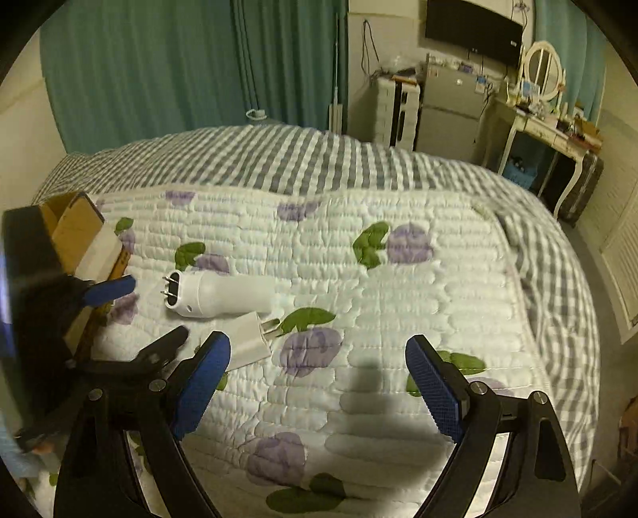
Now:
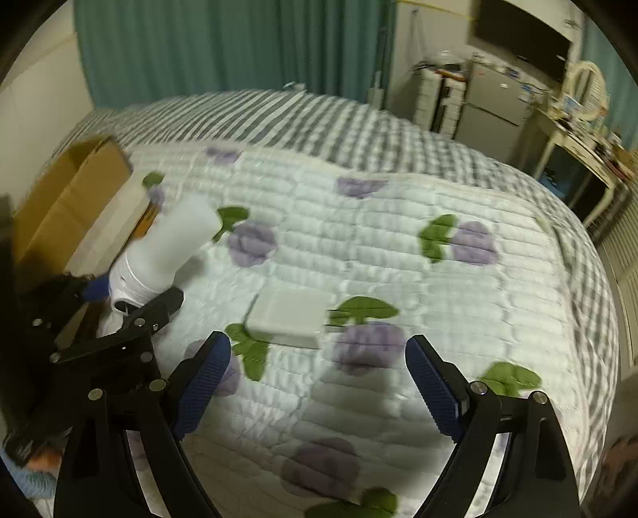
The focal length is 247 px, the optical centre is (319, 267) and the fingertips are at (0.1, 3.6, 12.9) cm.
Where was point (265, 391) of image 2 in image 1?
[229, 399]
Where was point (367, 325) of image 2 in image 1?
[307, 331]
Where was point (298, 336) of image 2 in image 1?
[252, 348]
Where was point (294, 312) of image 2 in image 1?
[245, 328]
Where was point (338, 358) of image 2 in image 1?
[285, 363]
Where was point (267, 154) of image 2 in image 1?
[217, 192]
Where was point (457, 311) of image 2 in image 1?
[392, 309]
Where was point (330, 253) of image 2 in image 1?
[276, 273]
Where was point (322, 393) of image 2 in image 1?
[276, 396]
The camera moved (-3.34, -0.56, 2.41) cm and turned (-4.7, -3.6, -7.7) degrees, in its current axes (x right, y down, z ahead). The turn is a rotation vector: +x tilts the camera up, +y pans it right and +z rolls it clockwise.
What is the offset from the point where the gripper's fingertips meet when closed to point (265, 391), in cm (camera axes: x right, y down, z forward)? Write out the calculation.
Same point in image 1: (229, 399)
Lens distortion: too large to triangulate
Estimated depth ≈ 15.1 cm
Right of the camera ≈ -3.7 cm
Down from the camera ≈ 8.5 cm
From the fingertips = (right, down, depth) - fingertips = (-3.7, 8.5, 15.1) - (0.1, 3.6, 12.9) = (-3.8, 4.9, 2.2) cm
Between the fingers? no
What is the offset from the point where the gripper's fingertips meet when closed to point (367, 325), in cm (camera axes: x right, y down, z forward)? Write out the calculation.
Same point in image 1: (307, 331)
Lens distortion: small
With the camera's turn undone = (307, 331) rotated by (4.7, 3.6, 7.7) degrees = (316, 309)
Parallax in x = 316 - 367 = -51 px
Pixels from centre = 316 - 319 = -3 px
Depth = (focal length × move right - pixels from centre × move ahead) / parallax = (247 × (-3.34) - (-3) × 2.41) / (-51) = (-824.98 - (-7.23)) / (-51) = -817.75 / (-51) = 16.0 cm
Right of the camera ≈ 3.2 cm
Down from the camera ≈ 3.9 cm
From the fingertips = (right, down, depth) - fingertips = (3.2, 3.9, 16.0) - (0.1, 3.6, 12.9) = (3.1, 0.3, 3.1) cm
Between the fingers? no
